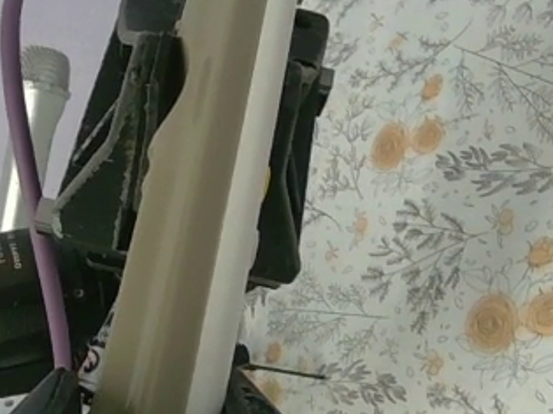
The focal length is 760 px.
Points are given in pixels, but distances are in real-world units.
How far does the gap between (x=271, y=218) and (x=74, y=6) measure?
0.715m

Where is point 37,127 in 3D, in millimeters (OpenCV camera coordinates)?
(-184, -62, 572)

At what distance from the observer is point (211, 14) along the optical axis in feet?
0.491

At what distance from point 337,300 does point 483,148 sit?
0.560ft

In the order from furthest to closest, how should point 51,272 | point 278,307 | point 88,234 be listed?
point 278,307, point 51,272, point 88,234

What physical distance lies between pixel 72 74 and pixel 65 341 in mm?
604

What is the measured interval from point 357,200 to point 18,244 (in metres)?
0.400

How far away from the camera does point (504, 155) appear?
21.66 inches

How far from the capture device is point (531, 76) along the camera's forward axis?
1.807 ft

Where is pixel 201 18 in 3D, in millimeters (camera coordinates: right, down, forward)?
(-16, -37, 156)

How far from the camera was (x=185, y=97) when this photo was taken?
0.474 feet

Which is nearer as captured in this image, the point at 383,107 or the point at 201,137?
the point at 201,137

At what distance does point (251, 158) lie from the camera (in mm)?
133

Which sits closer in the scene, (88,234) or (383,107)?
(88,234)

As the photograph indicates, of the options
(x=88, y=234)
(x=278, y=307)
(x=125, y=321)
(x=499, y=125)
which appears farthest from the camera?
(x=278, y=307)

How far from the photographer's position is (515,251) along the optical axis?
524mm

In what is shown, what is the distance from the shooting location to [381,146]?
65.2cm

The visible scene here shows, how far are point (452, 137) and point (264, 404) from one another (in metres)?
0.499

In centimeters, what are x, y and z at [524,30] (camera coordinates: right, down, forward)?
(16.5, -11.8, 56.7)

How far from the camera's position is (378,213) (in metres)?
0.637

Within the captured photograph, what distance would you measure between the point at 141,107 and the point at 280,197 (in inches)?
1.70

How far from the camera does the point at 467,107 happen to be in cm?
58.9

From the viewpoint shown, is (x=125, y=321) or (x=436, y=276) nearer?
(x=125, y=321)
